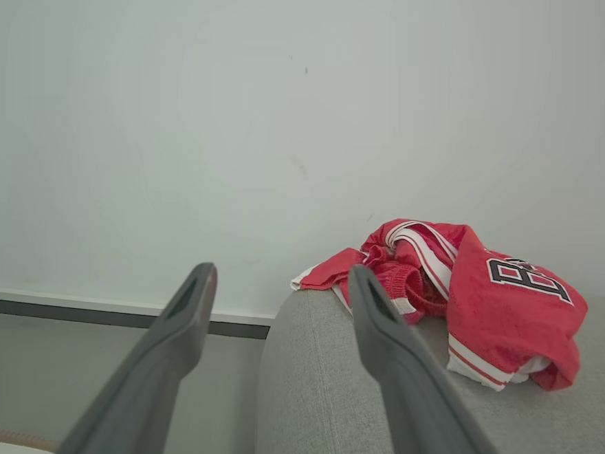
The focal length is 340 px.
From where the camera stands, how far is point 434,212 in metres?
0.714

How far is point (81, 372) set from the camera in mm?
618

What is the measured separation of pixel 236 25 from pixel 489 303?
1.772 ft

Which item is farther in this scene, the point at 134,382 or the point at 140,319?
the point at 140,319

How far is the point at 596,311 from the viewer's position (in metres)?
0.422

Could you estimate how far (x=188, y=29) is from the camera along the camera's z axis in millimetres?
547

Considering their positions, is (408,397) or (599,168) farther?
(599,168)

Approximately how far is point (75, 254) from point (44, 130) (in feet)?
0.823

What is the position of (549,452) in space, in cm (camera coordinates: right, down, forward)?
(18.0, 16.4, 23.1)

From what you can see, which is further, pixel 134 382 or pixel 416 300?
pixel 416 300

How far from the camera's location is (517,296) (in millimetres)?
286

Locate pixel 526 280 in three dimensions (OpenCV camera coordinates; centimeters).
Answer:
(19.9, 4.7, 30.0)

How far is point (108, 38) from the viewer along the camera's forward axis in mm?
540

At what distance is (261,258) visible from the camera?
72.0 centimetres

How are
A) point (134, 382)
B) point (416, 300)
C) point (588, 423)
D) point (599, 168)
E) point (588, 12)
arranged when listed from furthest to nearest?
1. point (599, 168)
2. point (588, 12)
3. point (416, 300)
4. point (588, 423)
5. point (134, 382)

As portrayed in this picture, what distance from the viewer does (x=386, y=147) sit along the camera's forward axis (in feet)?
2.139

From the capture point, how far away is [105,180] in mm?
626

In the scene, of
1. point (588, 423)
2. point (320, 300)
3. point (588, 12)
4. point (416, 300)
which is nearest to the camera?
point (588, 423)

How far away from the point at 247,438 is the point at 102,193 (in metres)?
0.531

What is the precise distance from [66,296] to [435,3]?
3.009ft

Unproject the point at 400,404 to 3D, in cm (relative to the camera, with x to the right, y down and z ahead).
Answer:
(2.1, 3.7, 6.9)

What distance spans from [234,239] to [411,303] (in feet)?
1.399

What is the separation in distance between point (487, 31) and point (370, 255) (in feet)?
1.517
